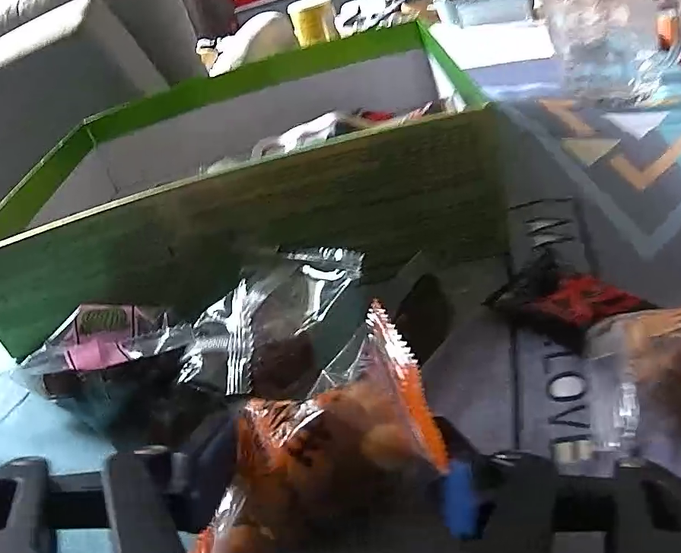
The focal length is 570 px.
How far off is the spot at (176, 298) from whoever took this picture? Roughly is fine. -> ~255 millimetres
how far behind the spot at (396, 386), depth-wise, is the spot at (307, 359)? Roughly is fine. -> ~49 millimetres
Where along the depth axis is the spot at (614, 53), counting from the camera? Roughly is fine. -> ~311 millimetres
